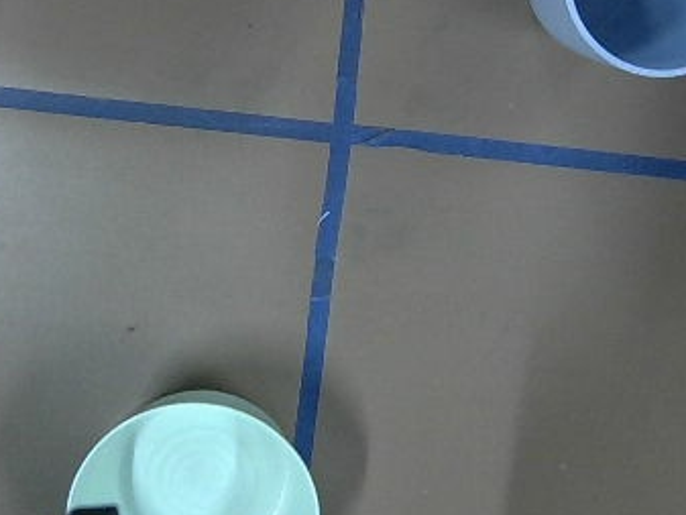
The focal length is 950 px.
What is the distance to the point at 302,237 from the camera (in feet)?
1.539

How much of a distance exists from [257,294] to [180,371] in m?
0.056

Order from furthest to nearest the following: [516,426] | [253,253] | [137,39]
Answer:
[516,426] > [253,253] > [137,39]

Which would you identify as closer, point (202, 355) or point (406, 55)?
point (406, 55)

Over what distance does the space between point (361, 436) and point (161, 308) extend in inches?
4.81

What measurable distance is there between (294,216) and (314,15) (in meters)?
0.099

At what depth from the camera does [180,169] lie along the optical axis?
1.501 feet

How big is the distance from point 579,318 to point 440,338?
0.235 feet

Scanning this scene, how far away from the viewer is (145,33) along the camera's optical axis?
17.36 inches

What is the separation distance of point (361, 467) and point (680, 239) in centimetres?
20.1

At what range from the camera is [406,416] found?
1.624 ft

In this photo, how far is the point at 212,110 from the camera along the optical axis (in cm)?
45.2

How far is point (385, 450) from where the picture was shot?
49.9 cm

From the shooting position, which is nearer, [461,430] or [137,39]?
[137,39]

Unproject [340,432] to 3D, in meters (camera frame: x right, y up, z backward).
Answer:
(-0.001, -0.090, -0.495)

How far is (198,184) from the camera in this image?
0.460 m

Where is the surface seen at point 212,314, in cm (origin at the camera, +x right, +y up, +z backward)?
(-6.5, -2.8, -47.6)

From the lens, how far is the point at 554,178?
1.538 feet

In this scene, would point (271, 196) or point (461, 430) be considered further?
point (461, 430)

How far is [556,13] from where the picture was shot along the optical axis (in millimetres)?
380

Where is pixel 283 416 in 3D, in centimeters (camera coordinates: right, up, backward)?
(-3.0, -8.1, -49.1)

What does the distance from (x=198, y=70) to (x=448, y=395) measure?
8.18 inches

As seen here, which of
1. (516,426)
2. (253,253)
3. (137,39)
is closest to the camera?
(137,39)
